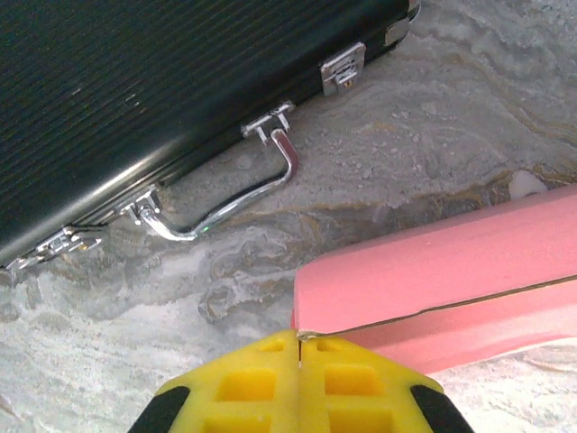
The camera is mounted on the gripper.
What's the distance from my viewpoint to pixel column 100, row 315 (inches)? 10.1 inches.
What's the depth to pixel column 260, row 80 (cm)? 17.9 centimetres.
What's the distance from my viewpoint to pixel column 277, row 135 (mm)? 209 millimetres.
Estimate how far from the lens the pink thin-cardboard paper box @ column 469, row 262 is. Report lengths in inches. 3.6 inches.
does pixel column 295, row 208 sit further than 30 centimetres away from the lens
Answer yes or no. No.
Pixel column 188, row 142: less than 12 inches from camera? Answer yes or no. Yes.
